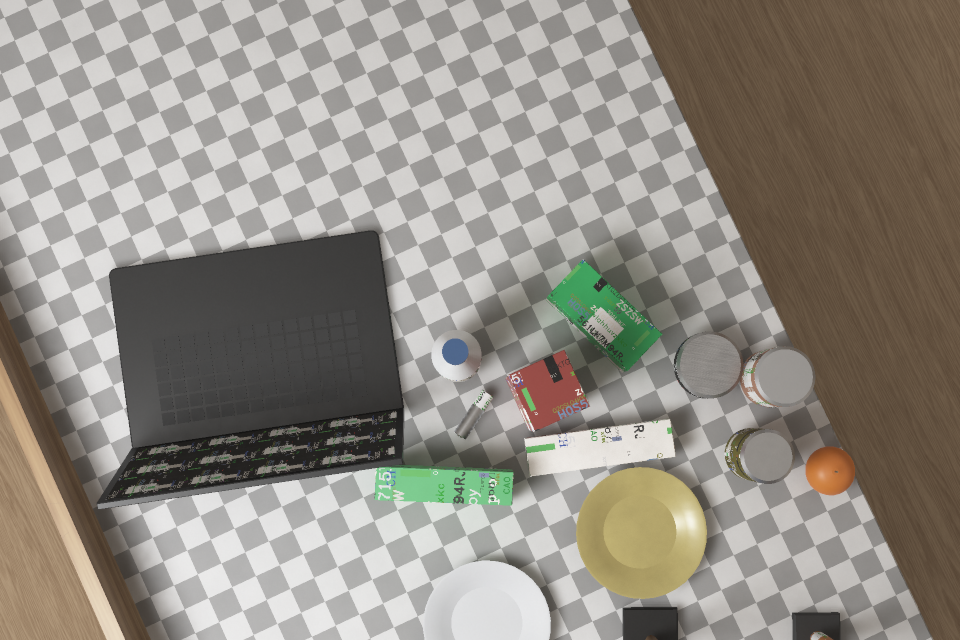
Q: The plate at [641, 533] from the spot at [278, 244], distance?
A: about 0.59 m
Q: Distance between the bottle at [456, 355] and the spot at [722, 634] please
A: about 0.53 m
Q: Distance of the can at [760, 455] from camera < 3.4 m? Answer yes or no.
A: yes
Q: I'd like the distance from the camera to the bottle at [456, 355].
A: about 1.69 m
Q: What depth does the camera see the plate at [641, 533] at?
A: about 1.90 m
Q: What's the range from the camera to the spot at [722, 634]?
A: about 1.89 m
